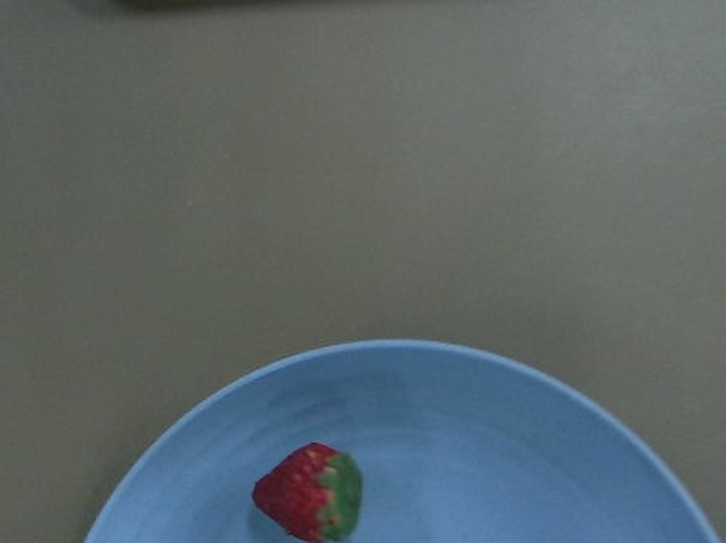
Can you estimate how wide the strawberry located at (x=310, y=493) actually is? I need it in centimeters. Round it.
3 cm
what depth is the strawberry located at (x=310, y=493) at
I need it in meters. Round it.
0.24 m
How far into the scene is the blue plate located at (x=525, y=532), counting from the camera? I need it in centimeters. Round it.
25 cm
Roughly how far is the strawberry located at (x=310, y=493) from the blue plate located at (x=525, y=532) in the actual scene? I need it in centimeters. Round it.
8 cm
